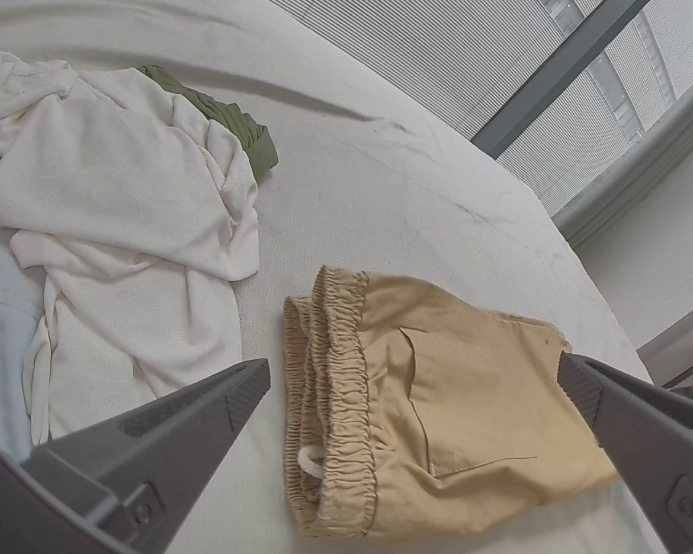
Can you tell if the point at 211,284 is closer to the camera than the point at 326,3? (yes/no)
yes
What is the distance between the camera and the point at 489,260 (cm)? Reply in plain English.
From the look of it, the point at 489,260 is 49.1 cm from the camera.
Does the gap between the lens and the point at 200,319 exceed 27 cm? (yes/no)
no
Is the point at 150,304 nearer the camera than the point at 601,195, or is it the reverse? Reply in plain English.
Looking at the point at 150,304 and the point at 601,195, the camera sits closer to the point at 150,304.
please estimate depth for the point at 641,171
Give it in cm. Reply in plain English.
From the look of it, the point at 641,171 is 116.1 cm from the camera.
